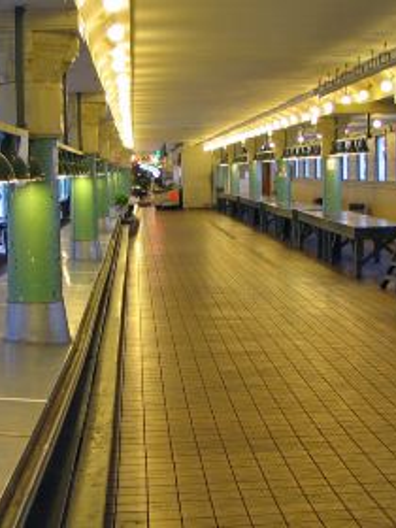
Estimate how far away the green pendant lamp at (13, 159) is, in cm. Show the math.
Opposite edges: (6, 134), (21, 179)
Actual span ≈ 34.7 cm
Apparent span = sqrt((21 - 6)^2 + (179 - 134)^2) = 47 px
Focal length ≈ 910 px
Depth = focal length * actual span / apparent span = 910 * 34.7 / 47 = 671.9 cm
